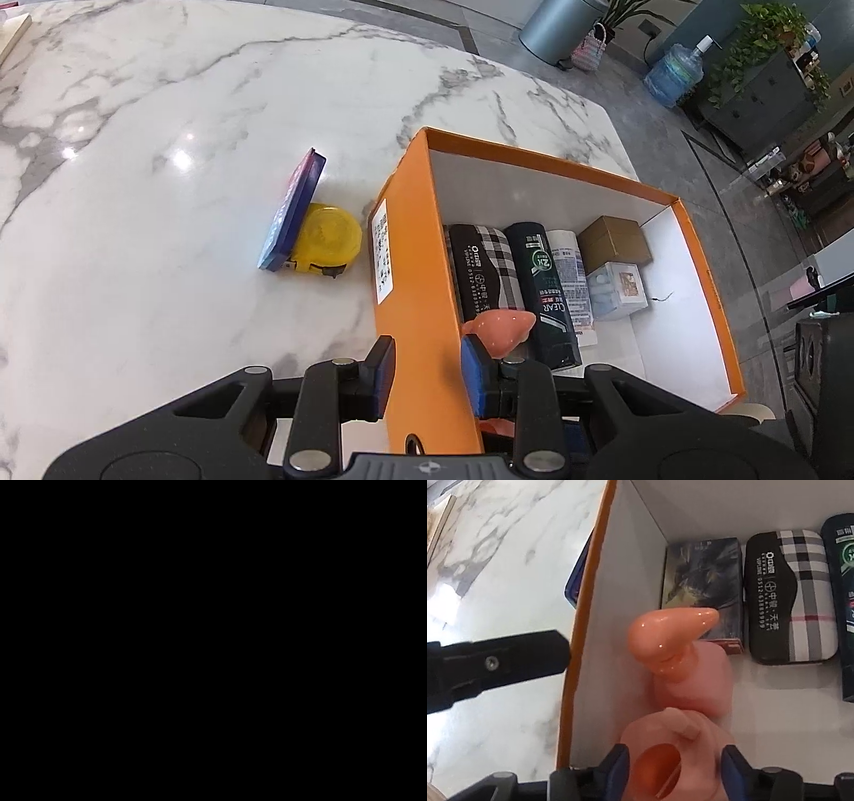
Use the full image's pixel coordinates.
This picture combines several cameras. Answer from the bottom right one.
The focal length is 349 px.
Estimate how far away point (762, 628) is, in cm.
20.6
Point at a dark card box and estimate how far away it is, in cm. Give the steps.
Position in the image: (703, 584)
Edge pixels: (661, 595), (742, 595)
Size in the image = 742 - 661 = 81 px
Actual size: about 5.5 cm
Distance = focal length * actual size / size in the image = 349 * 5.5 / 81 = 23.7 cm
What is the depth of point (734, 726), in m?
0.209
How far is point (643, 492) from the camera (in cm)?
20.5
